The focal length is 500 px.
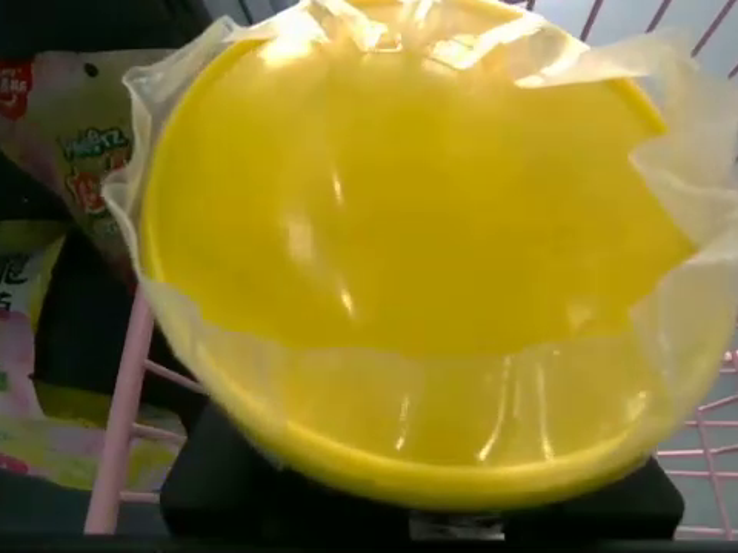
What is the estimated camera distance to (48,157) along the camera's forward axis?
0.291 m

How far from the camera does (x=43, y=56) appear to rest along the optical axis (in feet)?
0.882

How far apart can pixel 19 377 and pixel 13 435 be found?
0.063m

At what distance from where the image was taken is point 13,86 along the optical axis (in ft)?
0.886

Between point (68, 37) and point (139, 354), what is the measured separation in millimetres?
227

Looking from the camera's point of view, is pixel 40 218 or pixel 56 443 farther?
pixel 40 218

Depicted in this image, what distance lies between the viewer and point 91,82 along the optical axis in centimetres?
26.3

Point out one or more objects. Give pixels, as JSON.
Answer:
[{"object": "lid", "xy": [428, 263]}]

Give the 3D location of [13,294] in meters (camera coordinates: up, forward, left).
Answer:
(-0.015, 0.410, 0.297)

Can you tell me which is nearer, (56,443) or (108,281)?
(56,443)

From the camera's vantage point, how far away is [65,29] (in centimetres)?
28.0

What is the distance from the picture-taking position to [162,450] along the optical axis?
0.300 metres

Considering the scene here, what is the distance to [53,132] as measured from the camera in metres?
0.279

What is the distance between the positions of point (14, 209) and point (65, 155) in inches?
8.18

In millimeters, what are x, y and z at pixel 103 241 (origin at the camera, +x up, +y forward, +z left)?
(22, 325, 174)

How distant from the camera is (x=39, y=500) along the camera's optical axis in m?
0.361

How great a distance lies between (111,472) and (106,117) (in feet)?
0.655
